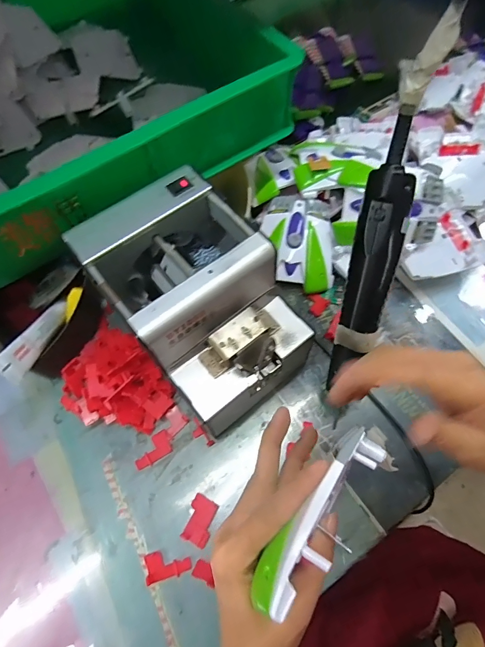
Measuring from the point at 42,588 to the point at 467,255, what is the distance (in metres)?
0.528

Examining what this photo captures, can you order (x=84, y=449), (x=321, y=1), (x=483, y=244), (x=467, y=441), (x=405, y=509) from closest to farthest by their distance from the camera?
(x=467, y=441) → (x=405, y=509) → (x=84, y=449) → (x=483, y=244) → (x=321, y=1)

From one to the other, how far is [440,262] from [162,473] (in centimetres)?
37.1

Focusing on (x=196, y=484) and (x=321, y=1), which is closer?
(x=196, y=484)

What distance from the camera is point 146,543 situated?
329 mm

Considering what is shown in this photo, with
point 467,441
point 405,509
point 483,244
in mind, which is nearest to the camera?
point 467,441

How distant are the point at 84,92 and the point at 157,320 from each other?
12.40 inches

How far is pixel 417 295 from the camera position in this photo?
0.423m

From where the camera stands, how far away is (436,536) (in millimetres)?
412

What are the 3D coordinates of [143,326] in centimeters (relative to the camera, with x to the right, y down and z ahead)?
(-6.8, 0.3, 26.0)

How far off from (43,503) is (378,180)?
40.8 centimetres

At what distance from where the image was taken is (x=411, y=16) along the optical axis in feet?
2.977

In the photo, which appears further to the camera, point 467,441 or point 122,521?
point 122,521

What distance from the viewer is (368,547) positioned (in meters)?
0.316

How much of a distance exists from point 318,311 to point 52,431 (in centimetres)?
30.7

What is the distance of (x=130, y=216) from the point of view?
0.304 metres

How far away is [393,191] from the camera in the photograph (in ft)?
0.872

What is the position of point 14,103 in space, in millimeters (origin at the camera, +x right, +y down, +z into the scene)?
(-239, -231, 408)

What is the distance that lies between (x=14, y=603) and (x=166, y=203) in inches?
14.20

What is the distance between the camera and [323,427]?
364 mm

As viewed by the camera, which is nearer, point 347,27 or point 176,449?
point 176,449

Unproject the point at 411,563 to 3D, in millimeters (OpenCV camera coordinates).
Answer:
(172, 244, 354)

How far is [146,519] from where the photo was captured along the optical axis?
1.111 ft
